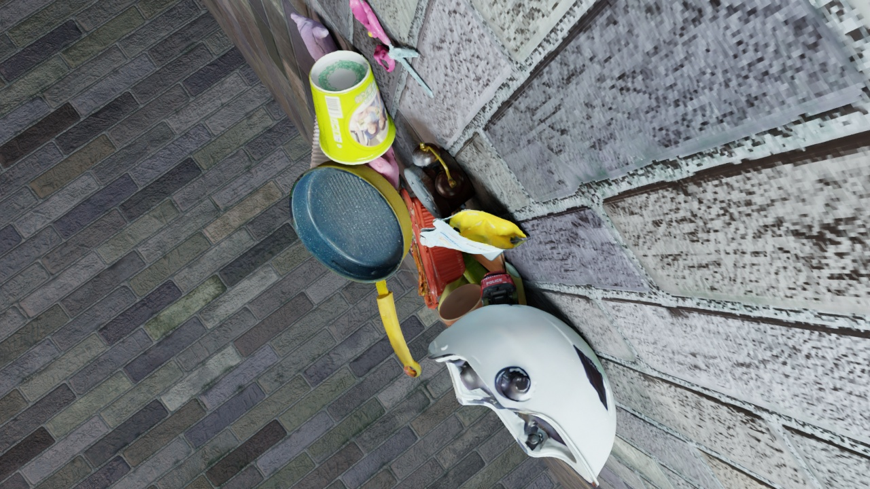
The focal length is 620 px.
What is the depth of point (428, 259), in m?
0.960
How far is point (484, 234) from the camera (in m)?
0.892
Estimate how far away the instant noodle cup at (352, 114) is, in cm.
84.2
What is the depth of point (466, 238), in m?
0.737
